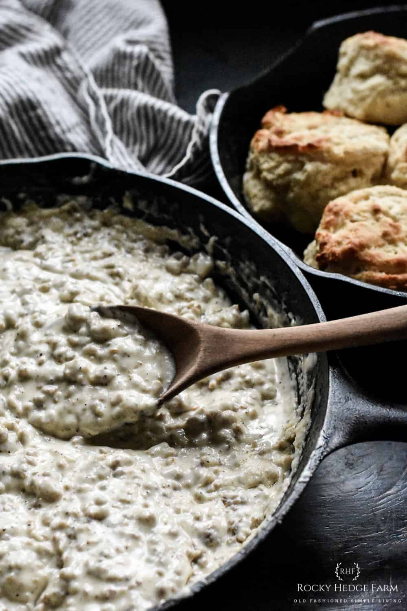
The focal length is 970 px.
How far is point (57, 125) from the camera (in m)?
0.503
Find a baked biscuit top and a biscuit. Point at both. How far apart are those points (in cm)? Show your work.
Baked biscuit top: at (317, 135), depth ≈ 46.8 cm
Biscuit: at (310, 163), depth ≈ 46.0 cm
Difference in the image plane ≈ 1.6 cm
Depth difference = 46.8 − 46.0 = 0.8 cm
Straight-line distance = √(difference in the image plane² + depth difference²) = √(1.6² + 0.8²) = 1.8 cm
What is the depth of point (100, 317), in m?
0.408
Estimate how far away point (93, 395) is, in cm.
38.9
